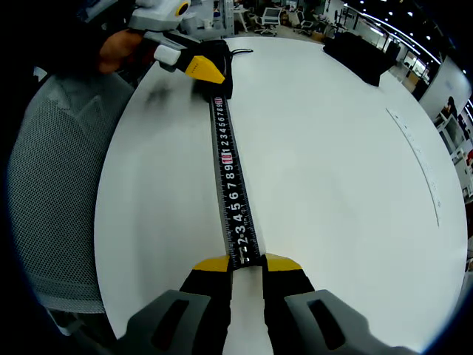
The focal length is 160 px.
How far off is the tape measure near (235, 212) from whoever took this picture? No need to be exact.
about 5 inches
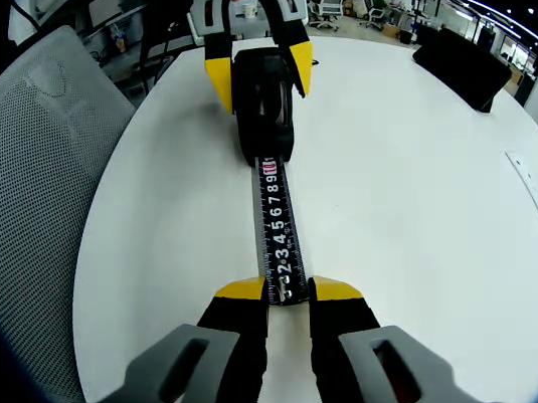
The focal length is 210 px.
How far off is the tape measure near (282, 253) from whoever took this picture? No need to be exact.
about 5 inches
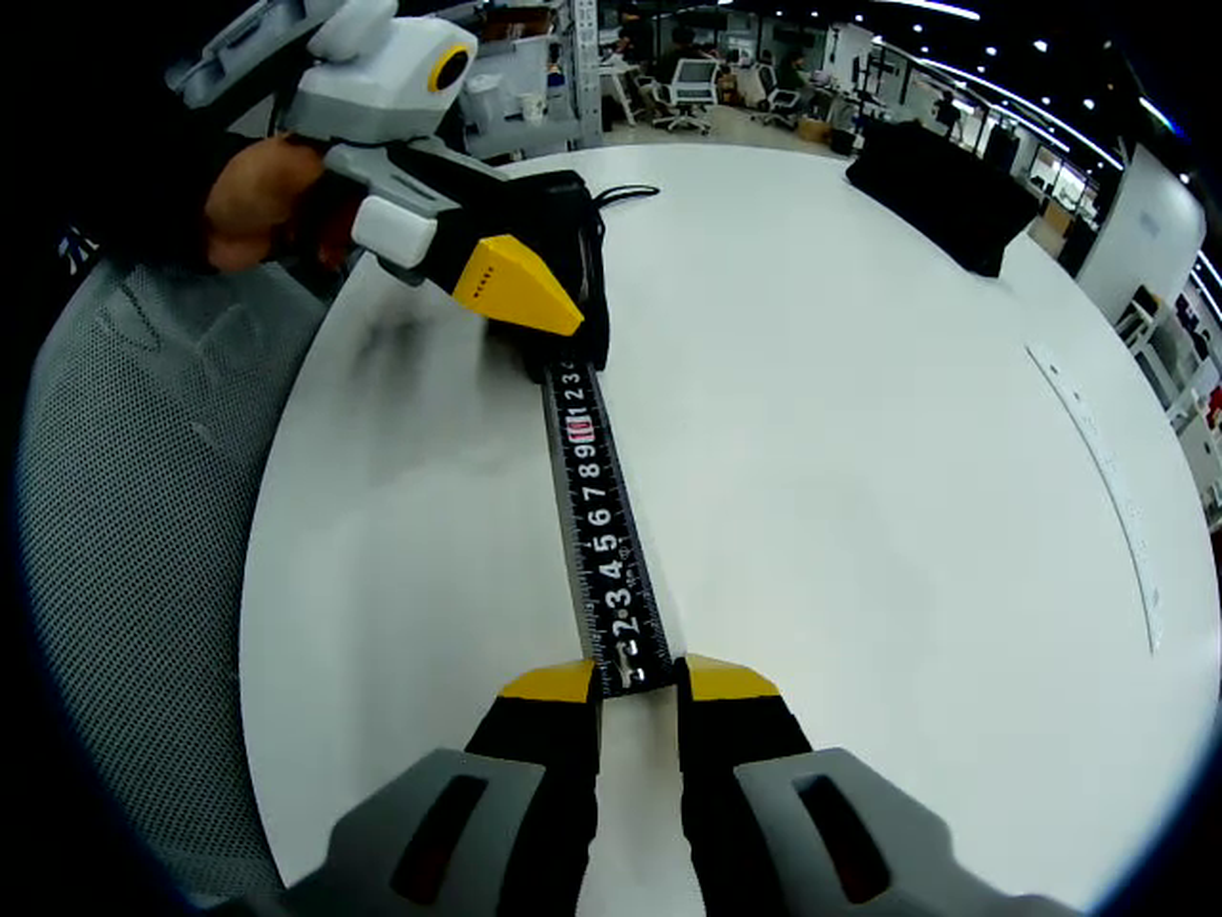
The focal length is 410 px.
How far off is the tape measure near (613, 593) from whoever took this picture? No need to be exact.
about 5 inches
